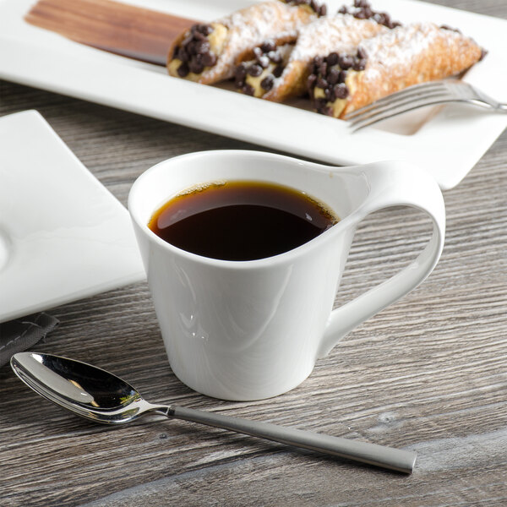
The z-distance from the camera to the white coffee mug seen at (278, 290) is thirty-six centimetres.
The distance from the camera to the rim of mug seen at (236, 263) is thirty-five centimetres.
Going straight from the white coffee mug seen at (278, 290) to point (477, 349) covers eleven centimetres.
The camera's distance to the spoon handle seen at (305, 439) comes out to thirty-eight centimetres.
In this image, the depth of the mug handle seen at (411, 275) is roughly thirty-nine centimetres.
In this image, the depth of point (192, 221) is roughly forty centimetres.
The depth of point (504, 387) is forty-two centimetres.
